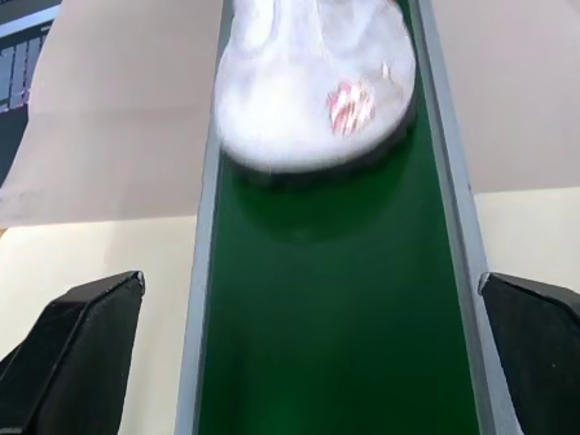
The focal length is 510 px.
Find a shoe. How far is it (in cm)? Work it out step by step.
Location: (316, 70)
Endpoints: (220, 63), (414, 63)
Size in pixels = 414 - 220 = 194 px
True size ~ 6.6 cm
Depth = focal length * true size / size in pixels = 510 * 6.6 / 194 = 17.4 cm
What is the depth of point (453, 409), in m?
0.130
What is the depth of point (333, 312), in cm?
15.2
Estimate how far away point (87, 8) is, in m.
0.389
